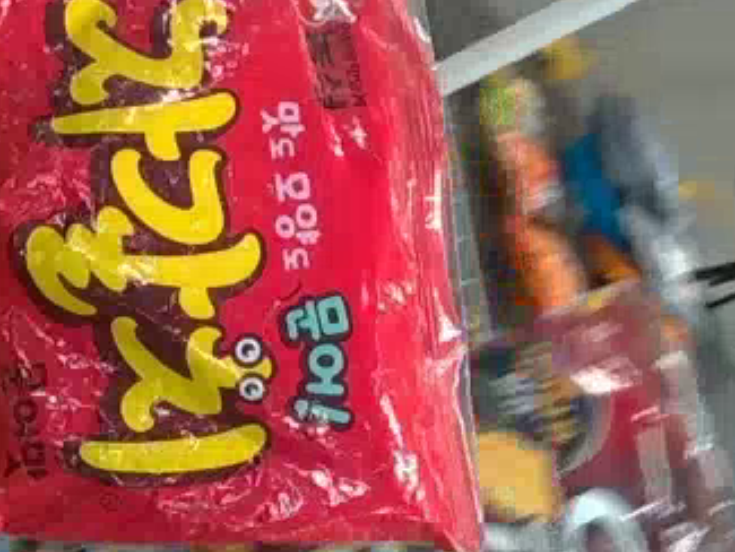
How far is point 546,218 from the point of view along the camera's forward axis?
145.3 cm

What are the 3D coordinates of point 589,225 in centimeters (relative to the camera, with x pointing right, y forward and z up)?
(39.8, 166.7, 9.6)

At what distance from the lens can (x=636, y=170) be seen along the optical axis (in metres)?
1.729

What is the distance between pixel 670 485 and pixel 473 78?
10.55 inches

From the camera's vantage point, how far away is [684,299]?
6.078 ft

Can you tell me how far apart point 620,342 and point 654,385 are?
24mm

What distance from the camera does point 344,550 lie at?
0.387 m

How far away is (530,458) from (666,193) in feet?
5.001

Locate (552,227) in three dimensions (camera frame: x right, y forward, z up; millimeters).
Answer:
(295, 1475, 82)

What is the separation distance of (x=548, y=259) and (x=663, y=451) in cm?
98.6

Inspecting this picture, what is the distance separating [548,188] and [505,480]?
46.22 inches

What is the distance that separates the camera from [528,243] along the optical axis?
1355mm

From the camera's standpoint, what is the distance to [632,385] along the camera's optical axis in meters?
0.434

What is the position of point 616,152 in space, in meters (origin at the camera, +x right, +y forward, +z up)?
(0.466, 1.723, 0.236)

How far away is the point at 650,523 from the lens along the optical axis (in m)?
0.413

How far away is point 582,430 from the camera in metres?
0.417

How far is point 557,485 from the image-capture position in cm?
40.6
